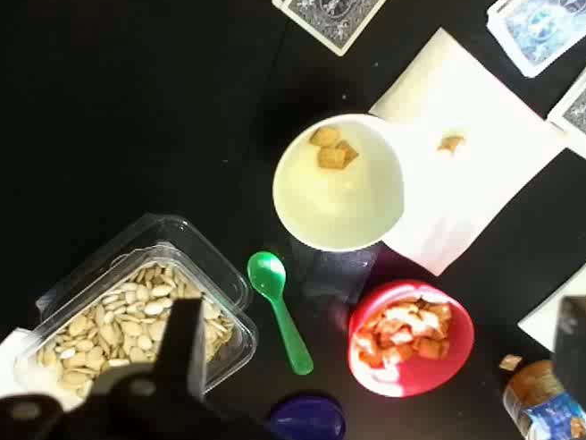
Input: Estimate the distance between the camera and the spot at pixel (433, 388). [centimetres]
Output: 71.1
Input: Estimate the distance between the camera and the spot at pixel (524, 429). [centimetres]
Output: 69.7
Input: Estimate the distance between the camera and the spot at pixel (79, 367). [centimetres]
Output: 58.3
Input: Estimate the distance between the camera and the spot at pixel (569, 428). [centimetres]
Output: 65.9
